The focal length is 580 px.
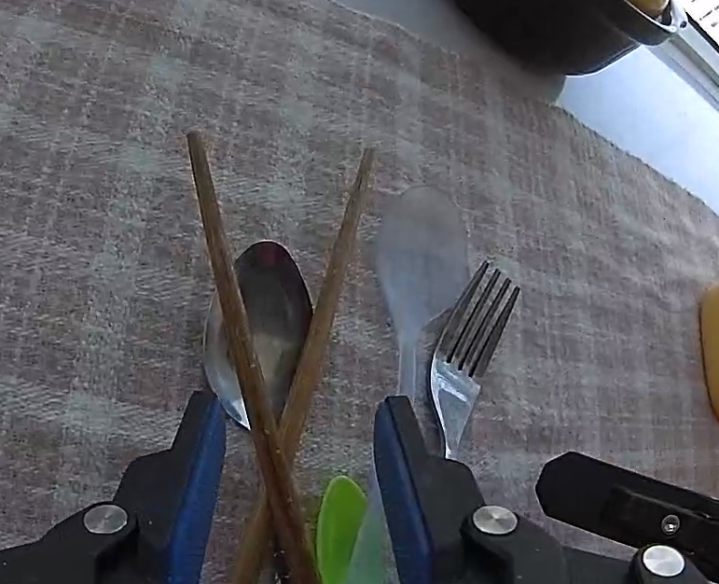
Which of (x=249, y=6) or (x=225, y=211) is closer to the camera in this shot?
(x=225, y=211)

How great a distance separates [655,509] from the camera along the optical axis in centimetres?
12.6

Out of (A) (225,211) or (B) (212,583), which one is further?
(A) (225,211)

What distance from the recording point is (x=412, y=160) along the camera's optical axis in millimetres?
220

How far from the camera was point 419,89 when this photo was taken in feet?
0.78

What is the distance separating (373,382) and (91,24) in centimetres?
15.2

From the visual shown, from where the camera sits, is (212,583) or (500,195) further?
(500,195)

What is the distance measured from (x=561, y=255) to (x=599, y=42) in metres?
0.12

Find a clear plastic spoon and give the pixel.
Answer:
(420,246)

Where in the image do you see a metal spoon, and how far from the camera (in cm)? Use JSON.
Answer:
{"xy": [270, 288], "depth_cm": 15.9}

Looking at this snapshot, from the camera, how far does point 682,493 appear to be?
0.415ft

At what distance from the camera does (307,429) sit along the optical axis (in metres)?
0.16

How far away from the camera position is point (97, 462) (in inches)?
5.07

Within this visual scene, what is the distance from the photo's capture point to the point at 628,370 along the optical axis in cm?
25.7

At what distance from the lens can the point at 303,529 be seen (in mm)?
142

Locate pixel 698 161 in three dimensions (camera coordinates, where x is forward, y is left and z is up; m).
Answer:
(0.419, -0.292, 0.105)

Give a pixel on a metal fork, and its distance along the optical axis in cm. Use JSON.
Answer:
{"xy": [466, 330], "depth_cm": 20.6}

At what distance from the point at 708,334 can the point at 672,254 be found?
0.06 m

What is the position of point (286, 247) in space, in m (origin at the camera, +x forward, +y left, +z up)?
(0.178, 0.023, 0.014)

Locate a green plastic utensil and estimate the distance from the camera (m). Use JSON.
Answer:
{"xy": [340, 535], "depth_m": 0.149}

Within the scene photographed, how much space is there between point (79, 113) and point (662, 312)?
0.30 metres
